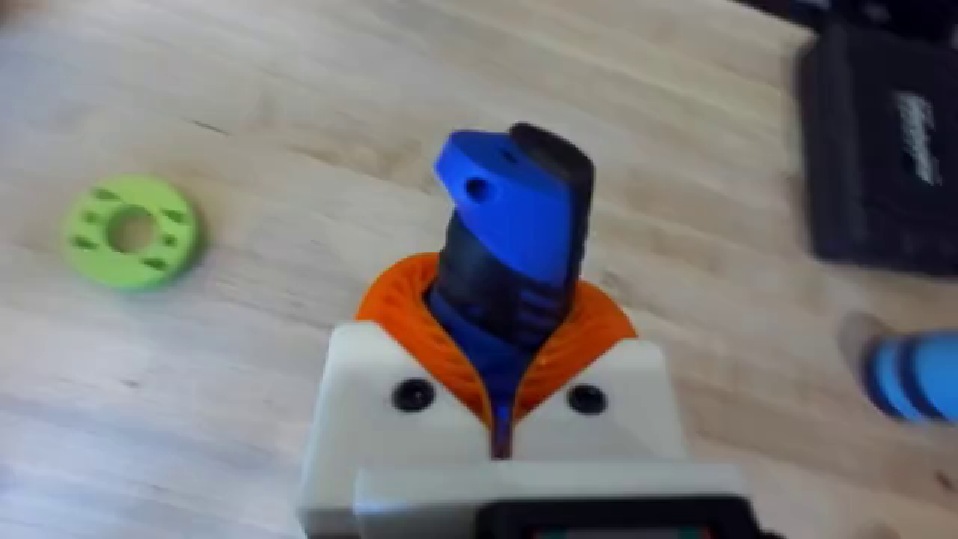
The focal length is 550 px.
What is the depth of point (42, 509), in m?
0.373
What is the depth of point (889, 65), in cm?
54.8
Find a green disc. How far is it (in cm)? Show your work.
Position in the image: (127, 268)
Edge pixels: (131, 175), (131, 289)
Size in the image = 289 - 175 = 114 px
Actual size: about 8.9 cm
Depth = focal length * actual size / size in the image = 550 * 8.9 / 114 = 42.9 cm
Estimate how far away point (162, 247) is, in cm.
41.1
